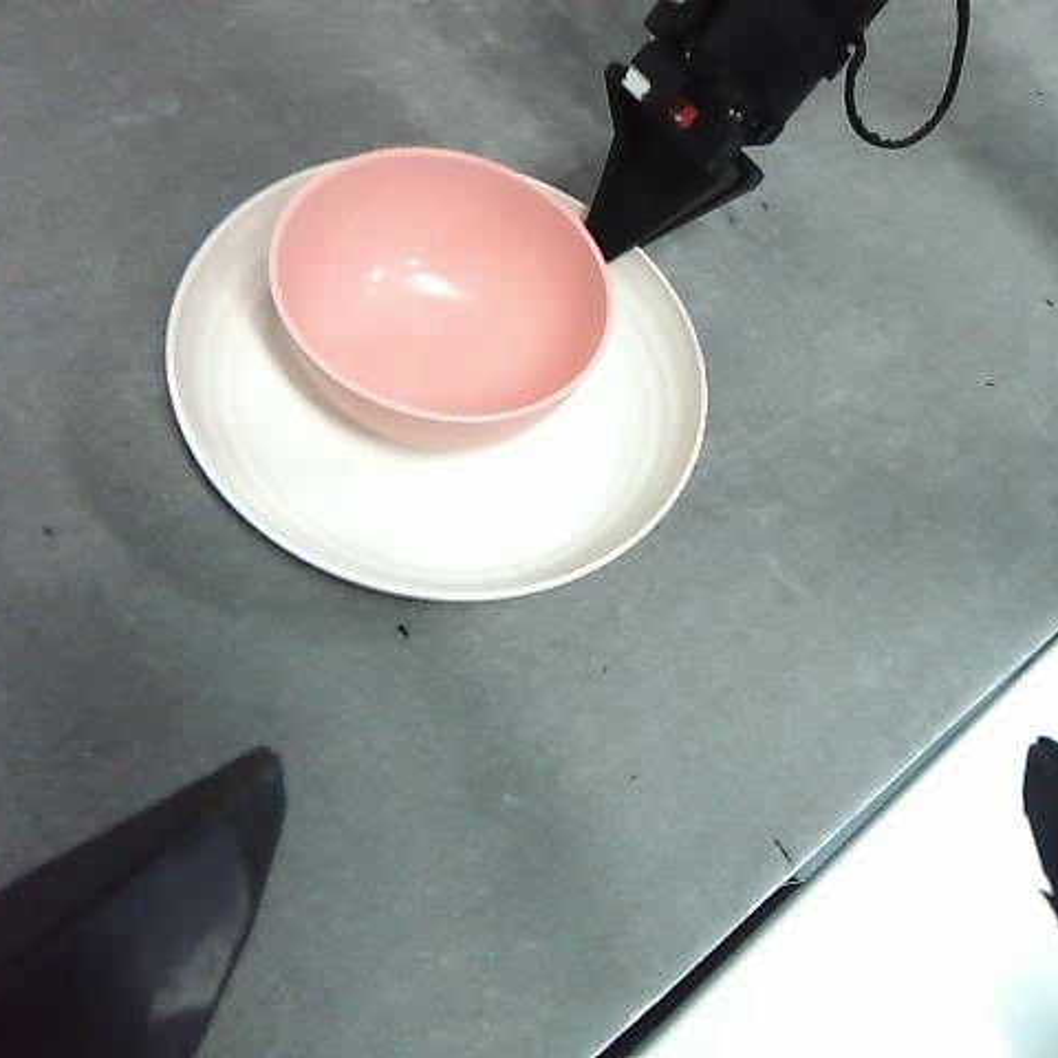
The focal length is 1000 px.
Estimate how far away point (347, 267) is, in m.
0.399
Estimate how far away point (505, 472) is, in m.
0.402
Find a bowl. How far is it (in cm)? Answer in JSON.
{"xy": [437, 283], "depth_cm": 42.7}
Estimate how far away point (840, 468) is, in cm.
45.4
